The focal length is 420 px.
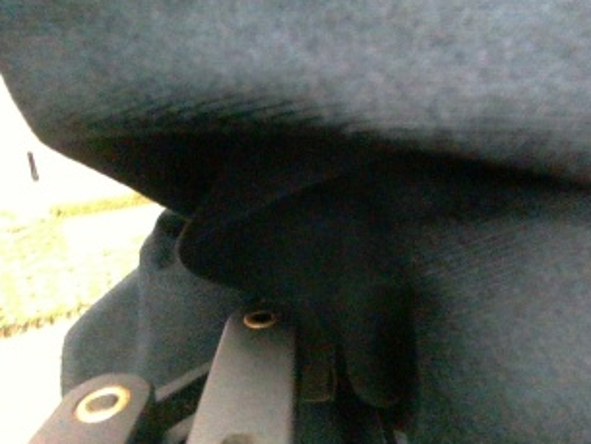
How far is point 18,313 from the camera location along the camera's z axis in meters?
0.361

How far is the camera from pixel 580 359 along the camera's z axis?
0.053m

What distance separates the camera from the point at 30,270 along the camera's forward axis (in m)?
0.359

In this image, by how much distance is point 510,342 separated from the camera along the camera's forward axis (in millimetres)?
56

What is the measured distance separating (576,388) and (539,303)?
0.040ft

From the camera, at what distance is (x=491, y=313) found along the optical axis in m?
0.058

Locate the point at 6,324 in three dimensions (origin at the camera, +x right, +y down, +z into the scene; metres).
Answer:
(-0.230, 0.083, 0.357)

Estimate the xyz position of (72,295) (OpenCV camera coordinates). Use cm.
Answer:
(-19.3, 6.5, 38.5)

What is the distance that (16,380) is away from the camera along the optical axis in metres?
0.322

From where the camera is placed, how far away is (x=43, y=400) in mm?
312

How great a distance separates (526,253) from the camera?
56 mm

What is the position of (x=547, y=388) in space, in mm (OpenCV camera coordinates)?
(35, 23, 54)

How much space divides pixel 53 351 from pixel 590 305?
1.248 feet

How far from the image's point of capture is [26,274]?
1.178ft

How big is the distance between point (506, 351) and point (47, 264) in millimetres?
390
